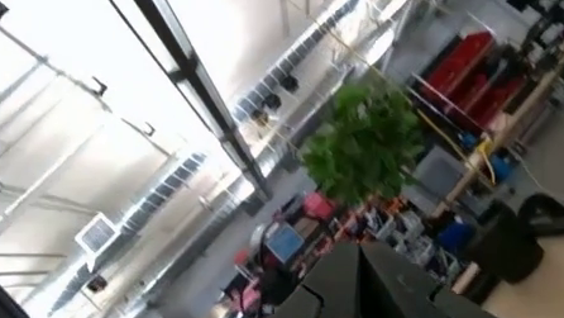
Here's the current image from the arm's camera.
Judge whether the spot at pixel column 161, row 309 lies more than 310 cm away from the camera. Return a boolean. true
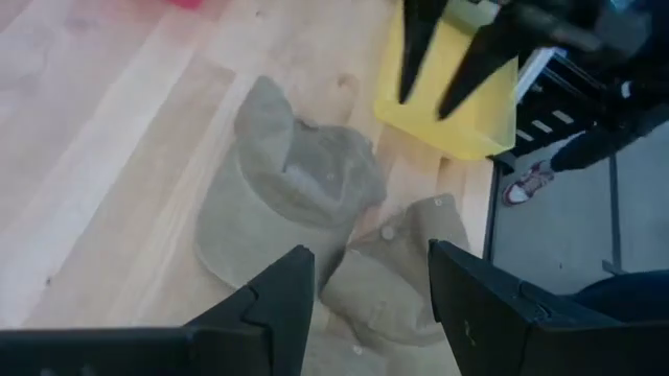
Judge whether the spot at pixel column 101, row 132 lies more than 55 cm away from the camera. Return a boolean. false
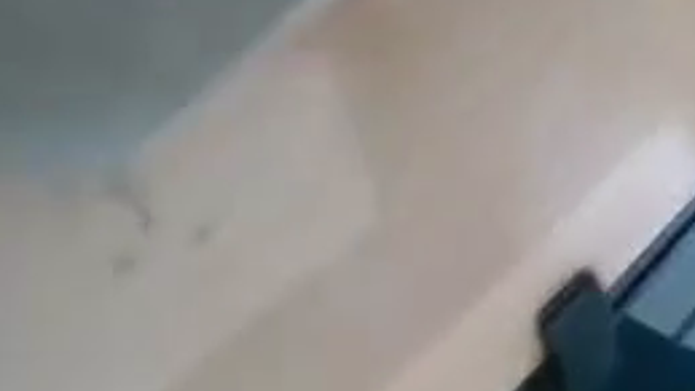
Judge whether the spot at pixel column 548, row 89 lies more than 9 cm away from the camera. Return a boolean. true
